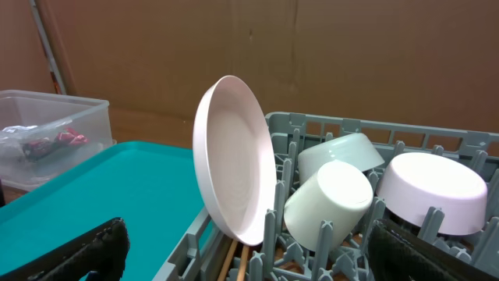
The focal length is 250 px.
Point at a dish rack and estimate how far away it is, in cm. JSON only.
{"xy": [192, 262], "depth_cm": 20.5}
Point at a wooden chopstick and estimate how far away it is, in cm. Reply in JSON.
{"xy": [229, 257], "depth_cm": 26.8}
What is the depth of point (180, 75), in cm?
69.4
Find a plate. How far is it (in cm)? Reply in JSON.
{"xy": [235, 162], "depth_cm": 30.2}
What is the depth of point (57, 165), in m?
0.475
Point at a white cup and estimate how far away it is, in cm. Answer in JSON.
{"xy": [333, 197], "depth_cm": 22.9}
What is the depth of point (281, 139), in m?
0.485
